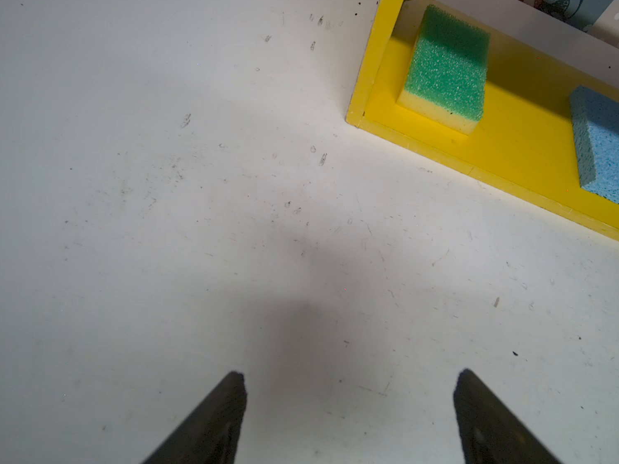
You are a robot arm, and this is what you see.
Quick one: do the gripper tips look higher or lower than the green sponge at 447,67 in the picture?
lower

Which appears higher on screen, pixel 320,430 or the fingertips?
the fingertips

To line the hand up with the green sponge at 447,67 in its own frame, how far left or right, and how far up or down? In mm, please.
right by 84, up by 92

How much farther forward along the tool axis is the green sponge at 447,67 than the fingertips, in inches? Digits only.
8.0

